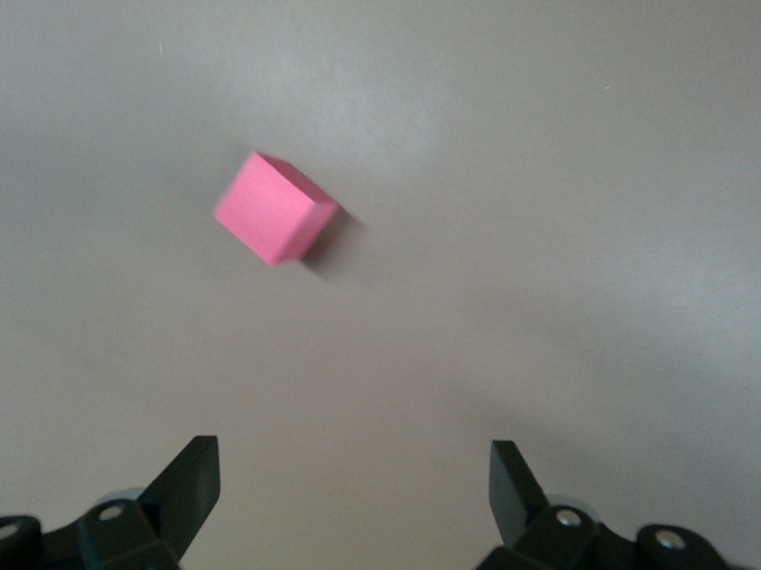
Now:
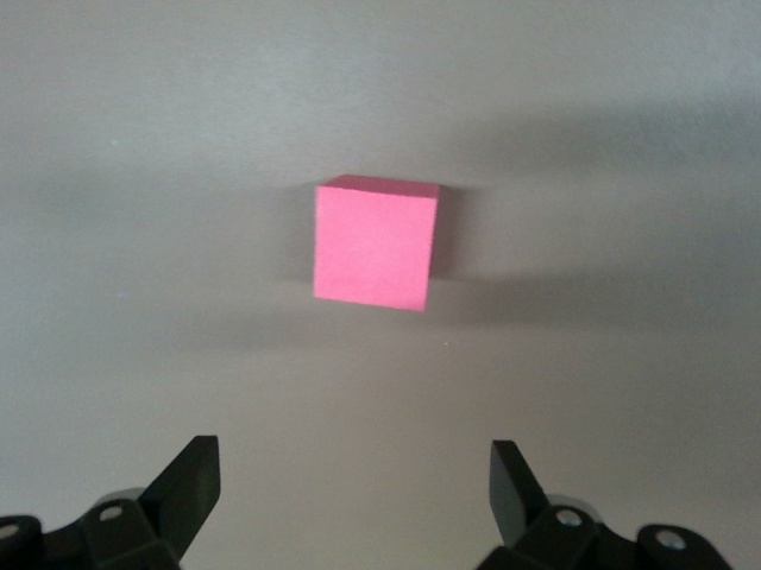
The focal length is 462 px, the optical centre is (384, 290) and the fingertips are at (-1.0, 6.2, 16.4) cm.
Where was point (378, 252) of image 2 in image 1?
[264, 213]
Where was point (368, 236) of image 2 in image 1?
[264, 199]
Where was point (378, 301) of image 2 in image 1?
[251, 244]
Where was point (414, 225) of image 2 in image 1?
[293, 210]
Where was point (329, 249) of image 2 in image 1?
[238, 192]
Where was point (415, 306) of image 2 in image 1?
[269, 261]
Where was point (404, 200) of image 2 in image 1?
[300, 194]
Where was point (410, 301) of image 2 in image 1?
[267, 255]
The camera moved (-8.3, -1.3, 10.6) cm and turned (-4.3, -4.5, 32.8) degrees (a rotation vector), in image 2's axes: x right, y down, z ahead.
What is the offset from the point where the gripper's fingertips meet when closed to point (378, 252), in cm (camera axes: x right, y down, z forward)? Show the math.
In image 1: (264, 213)
Lens distortion: small
With the camera's turn undone = (264, 213) rotated by (4.3, 4.5, -32.8) degrees = (268, 248)
Disparity in x = 268 - 378 = -110 px
Pixels from centre = 268 - 384 = -116 px
Depth = (focal length * move right - pixels from centre * move ahead) / disparity = (462 * (-8.3) - (-116) * 10.6) / (-110) = (-3834.6 - (-1229.6)) / (-110) = -2605 / (-110) = 23.7 cm
Right of the camera = (x - centre x) * depth / focal length = (378 - 384) * 23.7 / 462 = -0.3 cm
Down from the camera = (y - centre y) * depth / focal length = (252 - 290) * 23.7 / 462 = -1.9 cm
Offset = (right, down, depth) - fingertips = (-0.3, -1.9, 23.7) - (-1.0, 6.2, 16.4) = (0.7, -8.1, 7.3) cm
Would the fingertips close on that exact spot? no
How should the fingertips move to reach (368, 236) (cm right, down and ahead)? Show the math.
In image 1: (264, 199)
Lens distortion: small
With the camera's turn undone = (264, 199) rotated by (4.3, 4.5, -32.8) degrees = (260, 236)
Disparity in x = 260 - 368 = -108 px
Pixels from centre = 260 - 384 = -124 px
Depth = (focal length * move right - pixels from centre * move ahead) / disparity = (462 * (-8.3) - (-124) * 10.6) / (-108) = (-3834.6 - (-1314.4)) / (-108) = -2520.2 / (-108) = 23.3 cm
Right of the camera = (x - centre x) * depth / focal length = (368 - 384) * 23.3 / 462 = -0.8 cm
Down from the camera = (y - centre y) * depth / focal length = (236 - 290) * 23.3 / 462 = -2.7 cm
Offset = (right, down, depth) - fingertips = (-0.8, -2.7, 23.3) - (-1.0, 6.2, 16.4) = (0.2, -8.9, 6.9) cm
Would the fingertips close on that exact spot? no
